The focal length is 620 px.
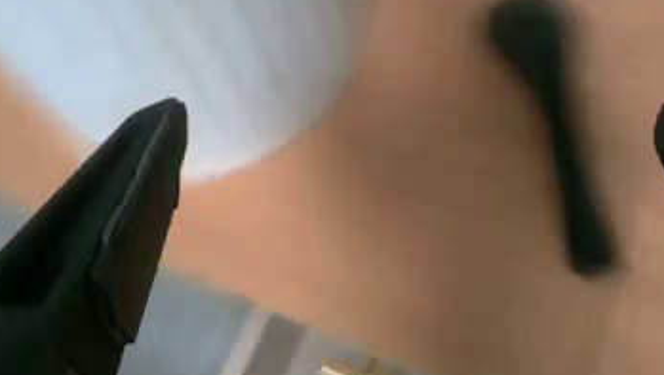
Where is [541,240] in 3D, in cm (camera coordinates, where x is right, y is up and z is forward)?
(9.0, -2.3, 26.4)

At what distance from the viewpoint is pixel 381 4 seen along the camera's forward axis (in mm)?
326

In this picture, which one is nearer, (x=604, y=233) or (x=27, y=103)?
(x=604, y=233)

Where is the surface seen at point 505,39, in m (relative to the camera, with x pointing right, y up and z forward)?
(0.084, 0.072, 0.292)

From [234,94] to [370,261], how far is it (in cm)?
9.1

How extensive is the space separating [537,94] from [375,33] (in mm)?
91

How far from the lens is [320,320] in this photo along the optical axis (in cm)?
26.5

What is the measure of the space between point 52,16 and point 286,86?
9.7 centimetres

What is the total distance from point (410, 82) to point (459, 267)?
9.6 cm

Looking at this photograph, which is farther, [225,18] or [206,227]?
[206,227]

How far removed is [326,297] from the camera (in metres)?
0.268

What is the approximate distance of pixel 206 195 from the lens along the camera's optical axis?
295 mm

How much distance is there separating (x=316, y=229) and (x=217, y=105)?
7.1 centimetres

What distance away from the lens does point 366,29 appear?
319mm

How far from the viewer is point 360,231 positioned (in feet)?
0.910

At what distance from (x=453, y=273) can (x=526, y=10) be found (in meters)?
0.136

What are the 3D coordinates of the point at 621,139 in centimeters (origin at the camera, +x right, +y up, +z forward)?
(13.4, 2.2, 27.7)

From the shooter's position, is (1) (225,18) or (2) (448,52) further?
(2) (448,52)

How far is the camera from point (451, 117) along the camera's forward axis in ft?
0.962

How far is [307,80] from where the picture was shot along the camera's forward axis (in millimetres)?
271

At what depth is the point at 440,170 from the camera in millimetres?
283
